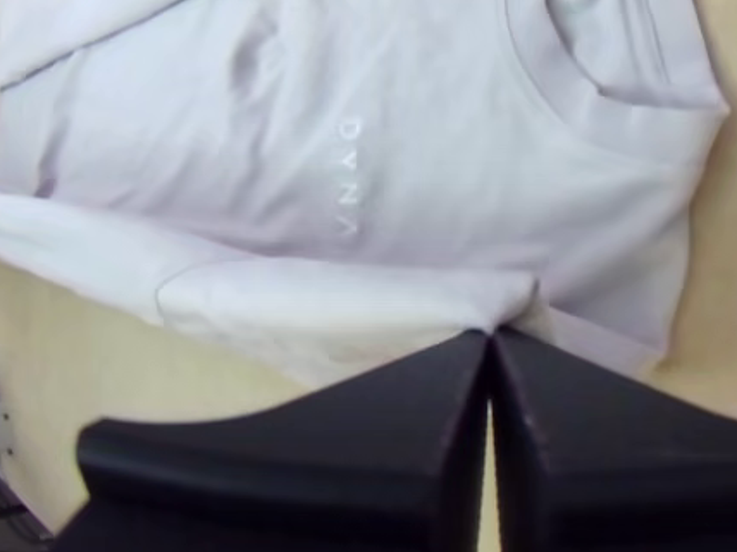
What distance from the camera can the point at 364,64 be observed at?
0.881 ft

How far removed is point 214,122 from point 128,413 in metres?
0.211

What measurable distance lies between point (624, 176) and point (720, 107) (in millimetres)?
47

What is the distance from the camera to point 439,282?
12.0 cm

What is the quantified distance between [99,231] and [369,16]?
16.0 cm

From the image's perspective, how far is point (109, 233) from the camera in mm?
223

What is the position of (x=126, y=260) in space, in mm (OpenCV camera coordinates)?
(-94, -3, 215)

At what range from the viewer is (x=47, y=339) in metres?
0.453

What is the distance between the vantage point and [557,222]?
0.224 metres

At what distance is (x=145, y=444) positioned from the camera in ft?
0.150

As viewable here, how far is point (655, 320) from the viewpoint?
0.204m

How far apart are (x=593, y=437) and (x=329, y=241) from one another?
0.782ft

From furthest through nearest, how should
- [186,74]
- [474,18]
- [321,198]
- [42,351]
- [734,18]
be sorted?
[42,351], [186,74], [321,198], [474,18], [734,18]

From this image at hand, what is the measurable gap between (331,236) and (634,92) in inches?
5.99

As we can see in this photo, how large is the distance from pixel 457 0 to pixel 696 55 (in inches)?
4.30

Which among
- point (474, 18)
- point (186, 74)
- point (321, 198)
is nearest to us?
point (474, 18)

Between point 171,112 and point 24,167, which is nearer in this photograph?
point 171,112

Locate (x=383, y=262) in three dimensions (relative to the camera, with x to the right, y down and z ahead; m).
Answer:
(0.007, -0.006, 0.268)

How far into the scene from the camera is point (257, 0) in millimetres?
306

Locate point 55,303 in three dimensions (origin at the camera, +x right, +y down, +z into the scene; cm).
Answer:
(-25.9, 3.1, 43.9)

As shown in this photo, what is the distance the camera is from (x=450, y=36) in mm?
244

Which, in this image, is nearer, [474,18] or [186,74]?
[474,18]

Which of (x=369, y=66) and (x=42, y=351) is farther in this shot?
(x=42, y=351)
